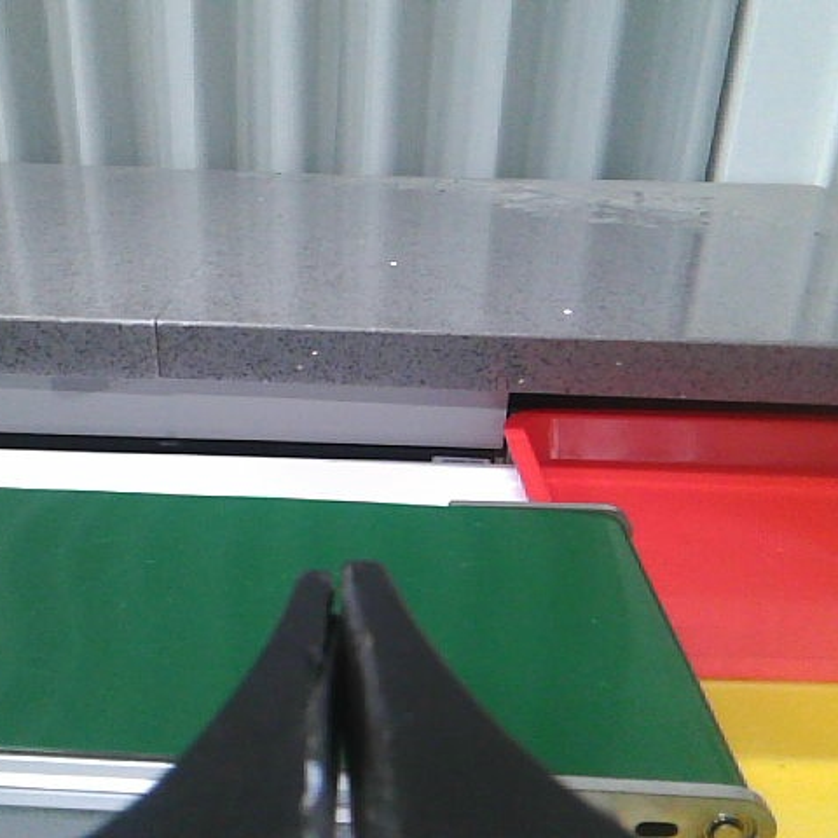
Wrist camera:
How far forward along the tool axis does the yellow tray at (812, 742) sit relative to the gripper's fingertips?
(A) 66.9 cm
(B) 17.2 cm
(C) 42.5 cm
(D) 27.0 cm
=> B
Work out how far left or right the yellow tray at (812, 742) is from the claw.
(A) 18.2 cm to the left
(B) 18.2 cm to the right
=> B
